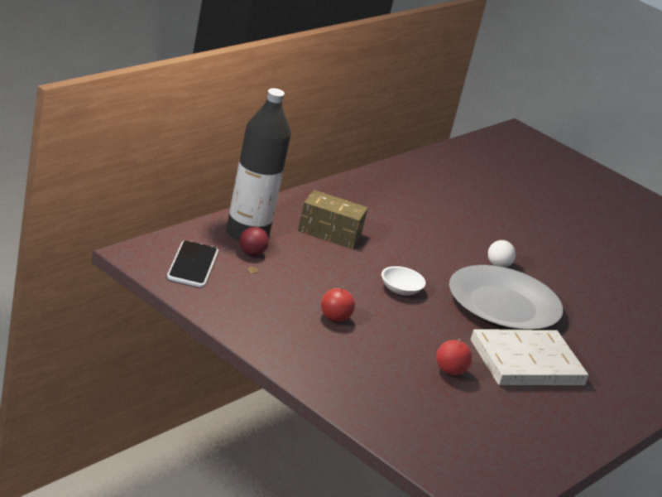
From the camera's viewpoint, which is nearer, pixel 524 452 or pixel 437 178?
pixel 524 452

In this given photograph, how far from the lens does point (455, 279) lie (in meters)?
2.91

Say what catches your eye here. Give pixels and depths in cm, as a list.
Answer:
- box (529, 357): 270.5 cm
- phone (193, 263): 278.1 cm

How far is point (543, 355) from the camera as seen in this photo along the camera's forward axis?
272.1 cm

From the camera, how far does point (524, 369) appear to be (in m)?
2.67

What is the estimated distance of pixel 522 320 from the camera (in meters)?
2.86

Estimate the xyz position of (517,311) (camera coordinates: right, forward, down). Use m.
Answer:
(0.367, 2.884, 0.124)

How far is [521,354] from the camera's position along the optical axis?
8.883 feet

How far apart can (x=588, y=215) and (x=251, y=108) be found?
31.63 inches

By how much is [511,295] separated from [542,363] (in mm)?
268

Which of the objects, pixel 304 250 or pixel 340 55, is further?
pixel 340 55

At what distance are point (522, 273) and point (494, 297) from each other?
107 millimetres

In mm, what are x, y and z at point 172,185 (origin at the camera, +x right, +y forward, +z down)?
(-339, 3142, -136)

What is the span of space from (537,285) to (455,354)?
1.371 feet

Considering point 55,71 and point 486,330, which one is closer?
point 486,330

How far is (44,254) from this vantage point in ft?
9.66

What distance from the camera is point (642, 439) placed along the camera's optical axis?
102.05 inches

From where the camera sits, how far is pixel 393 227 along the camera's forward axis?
3093 mm
